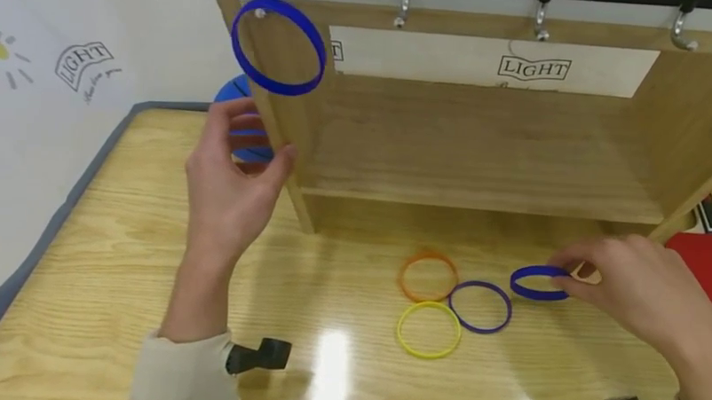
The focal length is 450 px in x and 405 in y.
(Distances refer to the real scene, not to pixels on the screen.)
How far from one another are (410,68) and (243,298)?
0.382 m

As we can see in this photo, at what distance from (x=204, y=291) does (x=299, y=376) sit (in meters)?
0.171

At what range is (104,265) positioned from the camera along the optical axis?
21.53 inches

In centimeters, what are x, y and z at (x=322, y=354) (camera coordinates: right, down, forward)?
(-3.3, 17.6, 45.6)

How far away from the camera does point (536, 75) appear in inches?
22.08

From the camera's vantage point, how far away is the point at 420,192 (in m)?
0.453

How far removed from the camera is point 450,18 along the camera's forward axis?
275mm

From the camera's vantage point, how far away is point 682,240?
47.0 centimetres

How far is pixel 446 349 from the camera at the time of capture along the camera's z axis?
1.473 ft

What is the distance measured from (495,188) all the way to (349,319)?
0.220 metres

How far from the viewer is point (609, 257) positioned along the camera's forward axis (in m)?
0.321

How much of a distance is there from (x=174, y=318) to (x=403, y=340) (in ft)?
0.741

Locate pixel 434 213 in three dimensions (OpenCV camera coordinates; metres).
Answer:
(0.101, 0.019, 0.558)

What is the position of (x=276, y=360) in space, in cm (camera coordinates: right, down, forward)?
(-6.6, 15.1, 38.1)

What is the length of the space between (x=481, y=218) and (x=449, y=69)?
22.3cm

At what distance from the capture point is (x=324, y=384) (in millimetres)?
439

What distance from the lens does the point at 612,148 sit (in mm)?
468
